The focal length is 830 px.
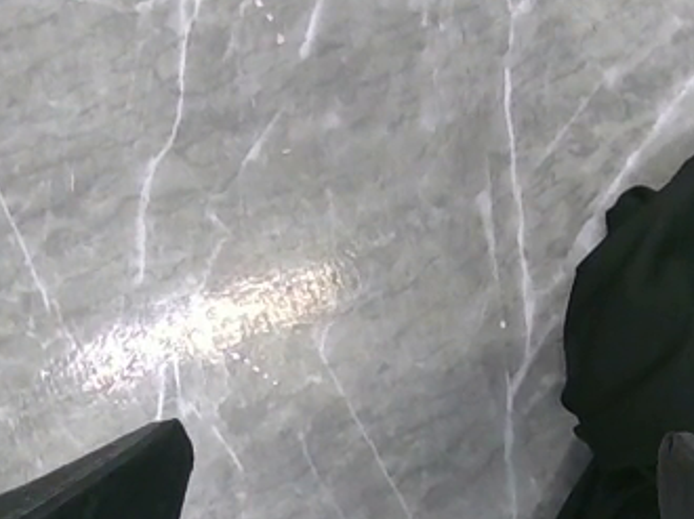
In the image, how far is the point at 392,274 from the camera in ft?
1.034

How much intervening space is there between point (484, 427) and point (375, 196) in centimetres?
9.8

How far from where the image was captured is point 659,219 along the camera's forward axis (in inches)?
11.24

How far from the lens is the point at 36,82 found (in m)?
0.324

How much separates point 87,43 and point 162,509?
0.231m

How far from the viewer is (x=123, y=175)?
1.049 ft

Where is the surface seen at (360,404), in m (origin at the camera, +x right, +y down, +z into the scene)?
(0.005, 0.055, 0.310)

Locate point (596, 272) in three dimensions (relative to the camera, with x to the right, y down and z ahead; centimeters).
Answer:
(9.0, 0.4, 29.0)

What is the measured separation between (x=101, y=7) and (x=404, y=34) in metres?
0.112

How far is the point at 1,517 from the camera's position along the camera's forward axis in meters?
0.099

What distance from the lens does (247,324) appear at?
0.313m

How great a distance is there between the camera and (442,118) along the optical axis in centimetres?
32.2

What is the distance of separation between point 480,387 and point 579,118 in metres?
0.112

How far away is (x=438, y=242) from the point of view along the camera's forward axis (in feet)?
1.038

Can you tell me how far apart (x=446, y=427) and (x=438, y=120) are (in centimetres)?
11.8

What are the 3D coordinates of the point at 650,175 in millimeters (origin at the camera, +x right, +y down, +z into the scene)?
(120, -34, 318)

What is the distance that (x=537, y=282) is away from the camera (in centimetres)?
31.4

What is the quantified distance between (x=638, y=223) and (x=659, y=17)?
93 mm
